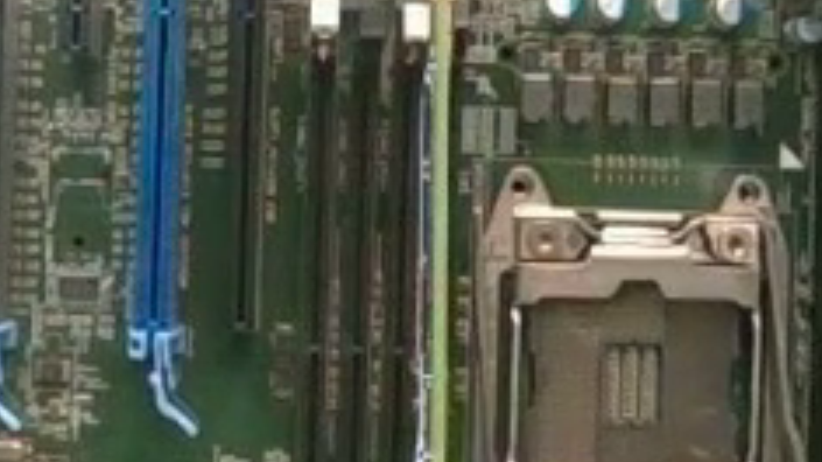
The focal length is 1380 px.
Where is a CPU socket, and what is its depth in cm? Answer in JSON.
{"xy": [634, 432], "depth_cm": 33.3}
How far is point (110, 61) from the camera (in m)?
0.335
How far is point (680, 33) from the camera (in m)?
0.338
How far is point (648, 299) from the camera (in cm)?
33.4
